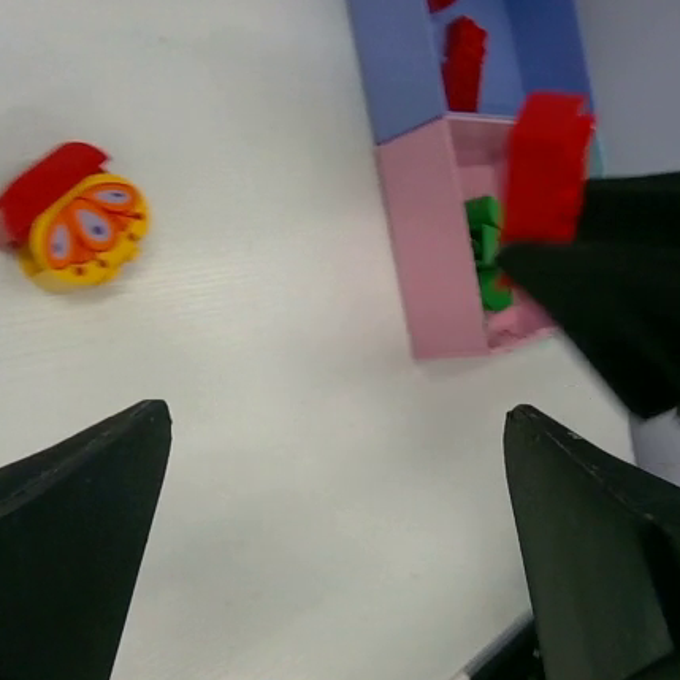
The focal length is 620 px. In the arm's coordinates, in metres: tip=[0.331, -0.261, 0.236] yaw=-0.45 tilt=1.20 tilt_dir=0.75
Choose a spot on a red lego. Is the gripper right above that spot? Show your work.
Red lego: at (70, 162)
Spot straight below the gripper: (50, 433)
Gap right in the image ≈ -0.014 m, ignoring height (the point only appears right of the landing spot because of the viewpoint)
Gap up in the image ≈ 0.125 m
Image right, in the arm's axes = (cos(yaw), sin(yaw)) = (cos(-0.45), sin(-0.45)) = (0.900, -0.435)
Image up, in the arm's axes = (-sin(yaw), cos(yaw)) = (0.435, 0.900)
Move = gap right × image right + gap up × image up = -0.014 × (0.900, -0.435) + 0.125 × (0.435, 0.900) = (0.042, 0.119) m
Goal = tip + move = (0.331, -0.261) + (0.042, 0.119) = (0.373, -0.142) m
Length of the move = √(0.042² + 0.119²) = 0.126 m
Lined up (within 0.02 m)? 0.126 ≥ 0.02, so no
